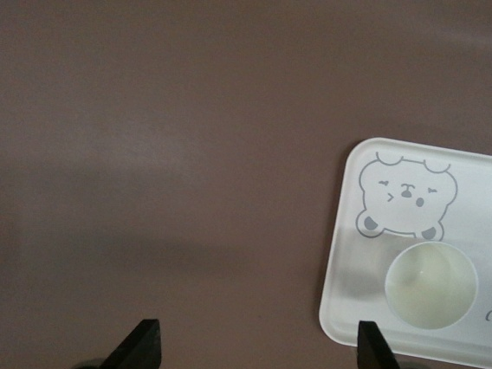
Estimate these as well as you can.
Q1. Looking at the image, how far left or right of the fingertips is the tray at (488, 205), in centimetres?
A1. right by 22.9 cm

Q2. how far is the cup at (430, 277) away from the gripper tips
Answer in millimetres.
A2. ~257 mm

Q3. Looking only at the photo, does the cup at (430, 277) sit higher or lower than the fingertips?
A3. higher

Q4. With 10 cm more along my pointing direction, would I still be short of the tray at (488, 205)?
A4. yes

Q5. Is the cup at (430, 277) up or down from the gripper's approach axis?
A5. down

